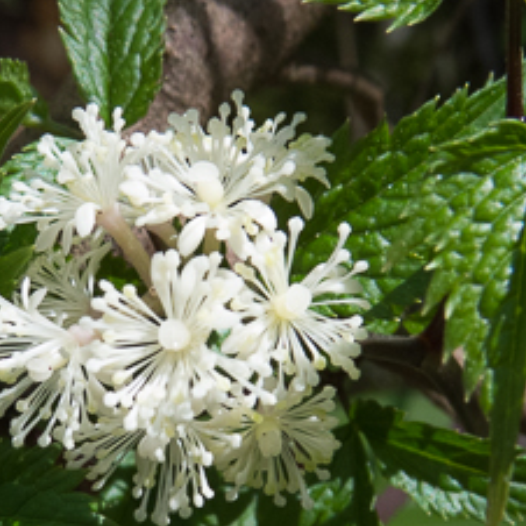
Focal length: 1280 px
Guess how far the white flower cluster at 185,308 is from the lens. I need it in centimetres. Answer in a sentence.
The white flower cluster at 185,308 appears at a camera distance of 18.0 centimetres.
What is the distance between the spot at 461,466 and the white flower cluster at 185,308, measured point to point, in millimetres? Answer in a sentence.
A straight line from the spot at 461,466 to the white flower cluster at 185,308 would be 50 millimetres long.
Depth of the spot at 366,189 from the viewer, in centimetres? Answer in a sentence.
In camera coordinates, the spot at 366,189 has a depth of 18.9 centimetres.
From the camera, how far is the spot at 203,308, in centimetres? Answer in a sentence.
In this image, the depth of the spot at 203,308 is roughly 17.8 centimetres.
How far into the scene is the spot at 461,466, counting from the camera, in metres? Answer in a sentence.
The z-distance from the camera to the spot at 461,466 is 0.194 metres.
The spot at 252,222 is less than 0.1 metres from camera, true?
No.
